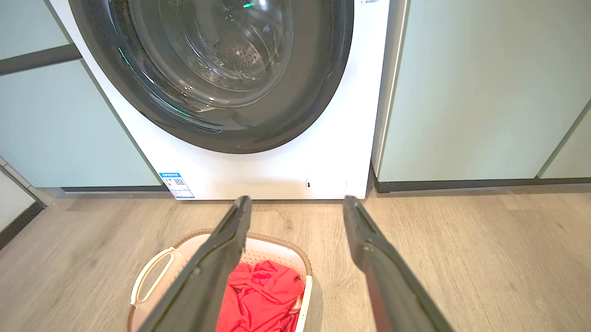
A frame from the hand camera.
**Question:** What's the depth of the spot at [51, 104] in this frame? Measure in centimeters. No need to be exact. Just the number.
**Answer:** 56

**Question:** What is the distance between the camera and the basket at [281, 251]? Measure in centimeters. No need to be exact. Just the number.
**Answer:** 46

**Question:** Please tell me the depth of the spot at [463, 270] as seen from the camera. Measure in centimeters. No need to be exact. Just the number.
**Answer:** 51

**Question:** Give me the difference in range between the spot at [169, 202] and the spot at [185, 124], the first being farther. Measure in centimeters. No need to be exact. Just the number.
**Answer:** 27

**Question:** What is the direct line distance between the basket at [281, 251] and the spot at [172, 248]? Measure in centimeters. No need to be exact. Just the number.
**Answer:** 22

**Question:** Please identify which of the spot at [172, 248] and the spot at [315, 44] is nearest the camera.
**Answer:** spot at [315, 44]

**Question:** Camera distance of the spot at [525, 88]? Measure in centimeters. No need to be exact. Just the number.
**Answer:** 44

